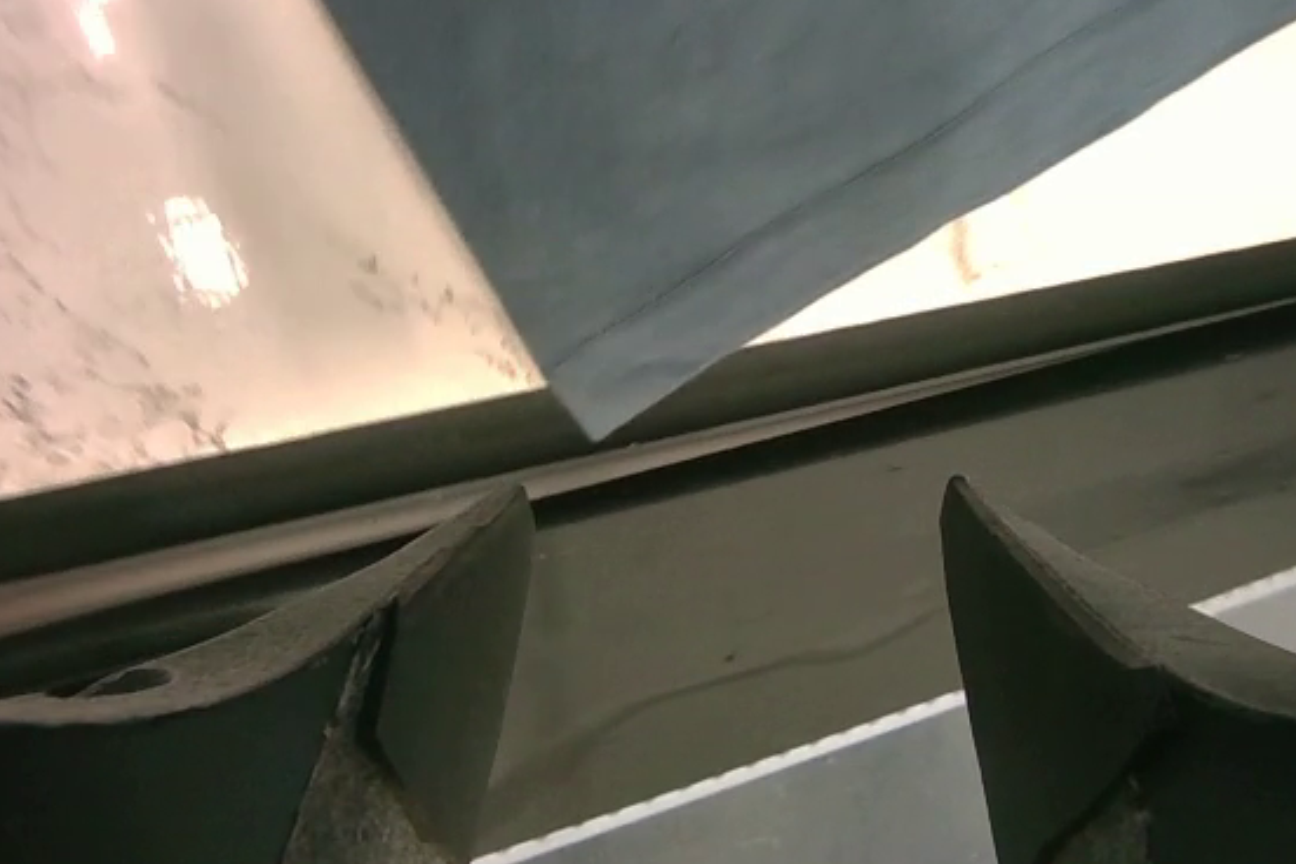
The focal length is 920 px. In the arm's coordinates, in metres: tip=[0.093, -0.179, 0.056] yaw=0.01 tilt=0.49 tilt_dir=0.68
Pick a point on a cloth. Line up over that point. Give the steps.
Cloth: pixel (693, 73)
Where the gripper would land: (635, 357)
Offset right in the picture ~ 0.014 m
Offset up in the picture ~ 0.057 m
Picture right, in the arm's axes = (cos(yaw), sin(yaw)) = (cos(0.01), sin(0.01)) = (1.000, 0.010)
Picture up, in the arm's axes = (-sin(yaw), cos(yaw)) = (-0.010, 1.000)
Move = offset right * picture right + offset up * picture up = 0.014 * (1.000, 0.010) + 0.057 * (-0.010, 1.000) = (0.013, 0.057) m
New position = tip + move = (0.093, -0.179) + (0.013, 0.057) = (0.106, -0.122) m
Length of the move = sqrt(0.013**2 + 0.057**2) = 0.058 m
Already lined up (within 0.02 m)? 0.058 >= 0.02, so no
